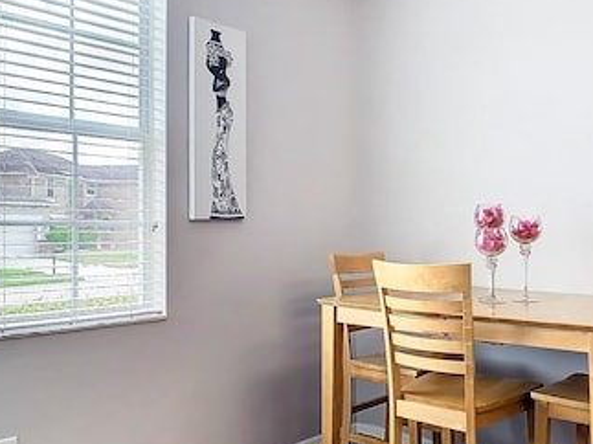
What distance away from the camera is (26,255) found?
249 centimetres

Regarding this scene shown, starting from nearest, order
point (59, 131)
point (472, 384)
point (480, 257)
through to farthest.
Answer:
point (472, 384)
point (59, 131)
point (480, 257)

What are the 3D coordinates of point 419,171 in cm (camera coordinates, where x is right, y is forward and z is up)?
(65, 344, 26)

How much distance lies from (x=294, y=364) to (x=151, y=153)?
1285 millimetres

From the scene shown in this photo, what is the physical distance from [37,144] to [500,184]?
199 cm

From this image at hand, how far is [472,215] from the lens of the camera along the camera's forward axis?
322 cm

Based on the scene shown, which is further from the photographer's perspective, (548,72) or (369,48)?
(369,48)

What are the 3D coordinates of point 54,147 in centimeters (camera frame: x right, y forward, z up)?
(-90, 258, 28)

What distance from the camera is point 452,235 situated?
3.30 m

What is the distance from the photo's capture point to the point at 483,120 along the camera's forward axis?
3164mm

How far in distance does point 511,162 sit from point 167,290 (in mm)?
1663

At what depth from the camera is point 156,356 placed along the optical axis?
283 cm

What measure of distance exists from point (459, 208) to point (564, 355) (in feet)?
2.84

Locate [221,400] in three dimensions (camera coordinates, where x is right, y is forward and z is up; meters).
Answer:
(-0.34, 3.05, -0.82)

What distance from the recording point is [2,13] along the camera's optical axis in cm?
244

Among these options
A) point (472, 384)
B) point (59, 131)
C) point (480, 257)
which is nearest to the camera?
point (472, 384)

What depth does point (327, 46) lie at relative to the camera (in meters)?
3.60

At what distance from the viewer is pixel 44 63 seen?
2564mm

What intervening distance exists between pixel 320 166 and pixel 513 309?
1498 mm

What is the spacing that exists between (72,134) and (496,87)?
190cm

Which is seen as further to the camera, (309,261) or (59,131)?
(309,261)

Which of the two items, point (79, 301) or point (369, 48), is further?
point (369, 48)

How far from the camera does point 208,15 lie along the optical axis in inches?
120
